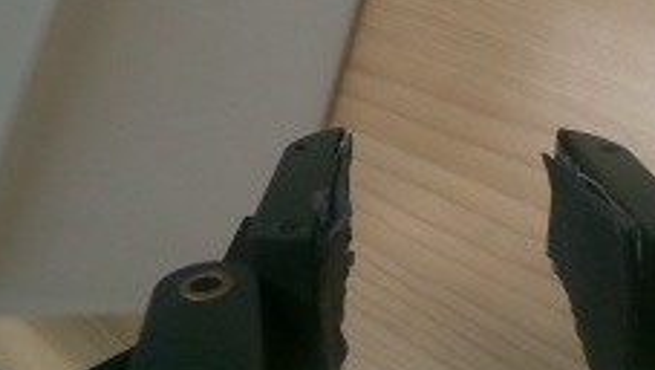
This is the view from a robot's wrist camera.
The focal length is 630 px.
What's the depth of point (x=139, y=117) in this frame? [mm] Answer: 169
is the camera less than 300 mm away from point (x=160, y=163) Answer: yes
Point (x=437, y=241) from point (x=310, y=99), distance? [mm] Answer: 66
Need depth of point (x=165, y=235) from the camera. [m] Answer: 0.186
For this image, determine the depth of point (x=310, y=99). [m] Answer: 0.221
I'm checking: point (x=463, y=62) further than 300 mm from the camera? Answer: no
